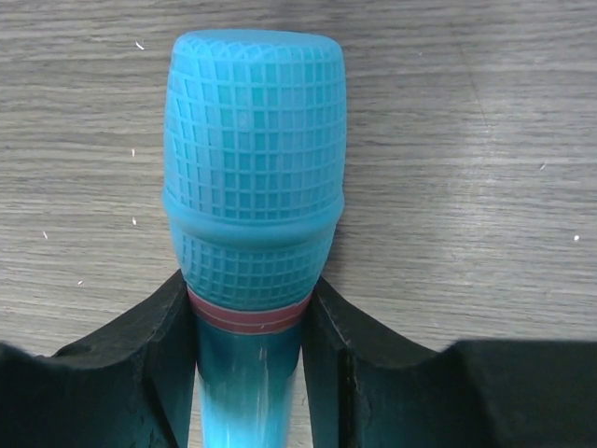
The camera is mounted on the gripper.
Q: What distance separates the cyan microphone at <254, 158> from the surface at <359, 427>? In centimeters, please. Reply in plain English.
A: distance from the cyan microphone at <254, 158> to the surface at <359, 427> is roughly 5.5 cm
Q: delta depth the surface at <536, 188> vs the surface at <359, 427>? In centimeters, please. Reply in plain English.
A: The range offset of the surface at <536, 188> beyond the surface at <359, 427> is 6.2 cm.
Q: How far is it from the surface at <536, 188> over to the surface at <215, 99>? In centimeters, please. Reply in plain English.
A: distance from the surface at <536, 188> to the surface at <215, 99> is roughly 10.3 cm
